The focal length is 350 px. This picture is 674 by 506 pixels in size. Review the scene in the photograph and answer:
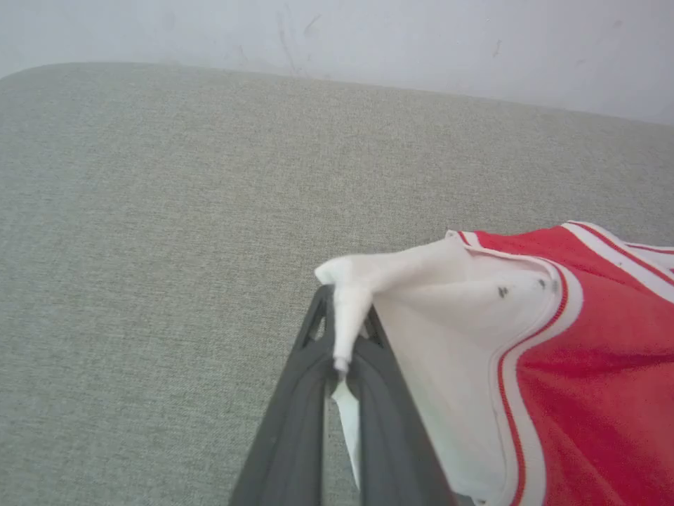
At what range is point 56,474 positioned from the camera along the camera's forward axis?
140mm

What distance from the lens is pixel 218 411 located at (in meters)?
0.150

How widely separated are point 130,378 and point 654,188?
0.357 m

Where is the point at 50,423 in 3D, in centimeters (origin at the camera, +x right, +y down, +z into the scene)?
(-12.1, 7.2, 14.9)

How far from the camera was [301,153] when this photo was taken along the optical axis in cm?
24.9

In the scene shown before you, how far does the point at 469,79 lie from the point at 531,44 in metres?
0.079

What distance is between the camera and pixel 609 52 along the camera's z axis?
387 millimetres

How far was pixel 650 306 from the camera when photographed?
15.0 cm

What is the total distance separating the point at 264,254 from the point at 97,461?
4.43 inches

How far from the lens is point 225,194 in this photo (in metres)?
0.222

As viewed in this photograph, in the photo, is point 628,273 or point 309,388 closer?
point 309,388

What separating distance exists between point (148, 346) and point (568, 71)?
529mm

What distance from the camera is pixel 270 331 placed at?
0.168 meters

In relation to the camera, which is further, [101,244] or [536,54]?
[536,54]

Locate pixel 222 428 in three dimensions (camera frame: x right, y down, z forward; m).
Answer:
(-0.048, 0.073, 0.147)

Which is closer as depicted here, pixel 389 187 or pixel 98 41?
pixel 389 187

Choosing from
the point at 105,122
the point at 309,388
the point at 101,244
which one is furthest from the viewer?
the point at 105,122

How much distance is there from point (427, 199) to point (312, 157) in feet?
0.284

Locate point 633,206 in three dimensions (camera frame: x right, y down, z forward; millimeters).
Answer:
(207, -32, 227)

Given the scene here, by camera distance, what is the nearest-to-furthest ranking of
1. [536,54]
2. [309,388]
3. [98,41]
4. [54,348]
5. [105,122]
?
[309,388]
[54,348]
[105,122]
[536,54]
[98,41]

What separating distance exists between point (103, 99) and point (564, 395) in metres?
0.382

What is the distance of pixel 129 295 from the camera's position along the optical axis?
18.0cm

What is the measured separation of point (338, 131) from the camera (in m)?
0.270
